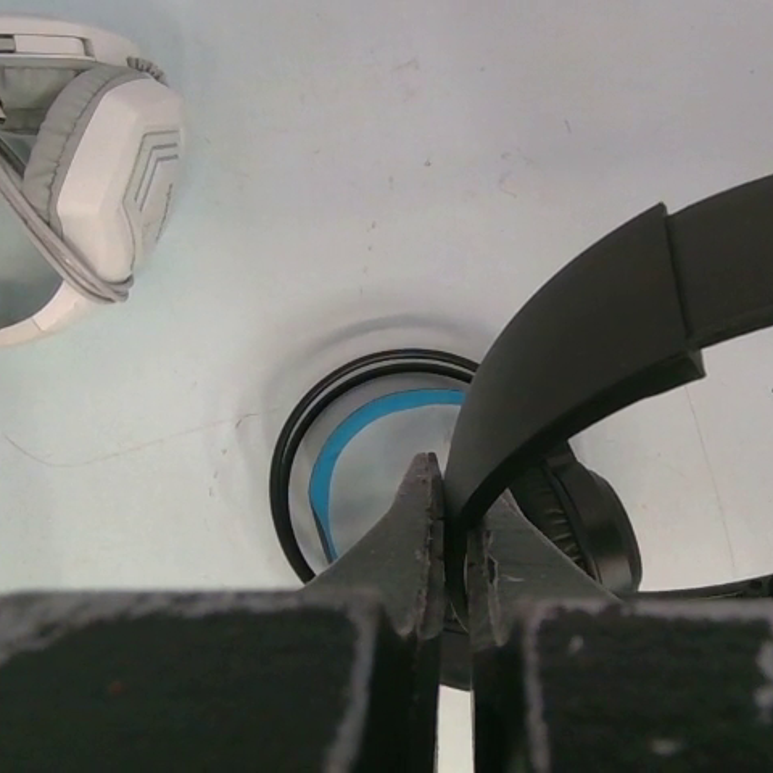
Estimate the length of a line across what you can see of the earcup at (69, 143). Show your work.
Actual span ~ 8.5 cm
Opposite edges: (34, 207), (112, 67)
Apparent span = sqrt((112 - 34)**2 + (207 - 67)**2) = 160 px
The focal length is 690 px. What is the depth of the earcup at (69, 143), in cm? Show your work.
Depth = focal length * actual span / apparent span = 690 * 8.5 / 160 = 36.7 cm
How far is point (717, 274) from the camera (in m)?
0.08
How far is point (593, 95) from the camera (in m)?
0.49
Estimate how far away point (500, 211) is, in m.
0.48
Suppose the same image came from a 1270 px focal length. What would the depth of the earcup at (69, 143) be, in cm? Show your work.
Depth = focal length * actual span / apparent span = 1270 * 8.5 / 160 = 67.5 cm
